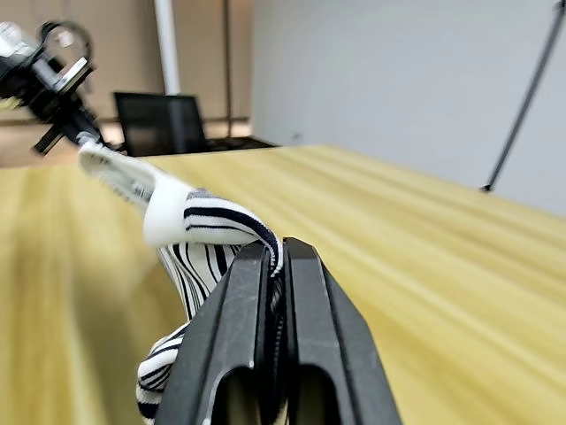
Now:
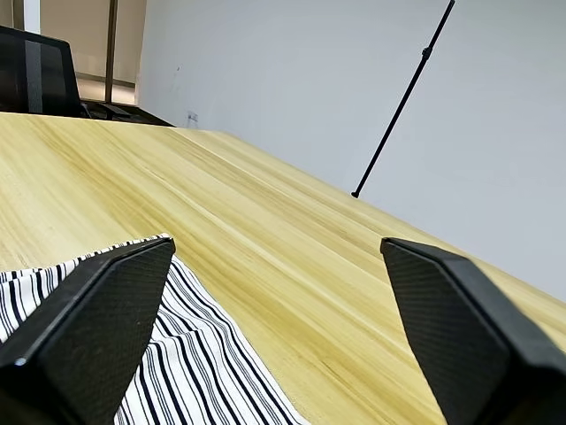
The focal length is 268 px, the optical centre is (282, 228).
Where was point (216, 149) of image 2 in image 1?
[316, 161]
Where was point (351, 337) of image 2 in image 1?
[473, 355]
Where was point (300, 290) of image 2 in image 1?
[406, 298]
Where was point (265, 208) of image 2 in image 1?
[366, 213]
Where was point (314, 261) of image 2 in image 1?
[424, 267]
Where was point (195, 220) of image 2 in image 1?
[297, 230]
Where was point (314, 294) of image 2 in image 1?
[424, 303]
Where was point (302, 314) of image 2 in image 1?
[409, 324]
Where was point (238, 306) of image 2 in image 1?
hidden
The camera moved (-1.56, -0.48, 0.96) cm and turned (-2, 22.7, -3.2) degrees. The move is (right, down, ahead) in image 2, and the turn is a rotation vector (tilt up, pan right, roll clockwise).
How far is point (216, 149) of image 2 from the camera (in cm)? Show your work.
In image 1: (316, 161)
Lens distortion: small
Corrected for the turn = (316, 161) rotated by (2, -22.7, 3.2) degrees = (212, 148)
Shift in x = 212 − 216 = -4 px, too small to triangulate
Depth by eye ≈ 80.3 cm
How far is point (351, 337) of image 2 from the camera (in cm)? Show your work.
In image 1: (473, 355)
Lens distortion: small
Corrected for the turn = (473, 355) rotated by (2, -22.7, 3.2) degrees = (336, 330)
Shift in x = 336 − 351 = -15 px
Pixels from centre = 336 − 282 = 54 px
Depth = (focal length × move right − pixels from centre × move ahead) / shift = (268 × (-1.56) − 54 × 0.96) / (-15) = (-418.08 − 51.84) / (-15) = -469.92 / (-15) = 31.3 cm
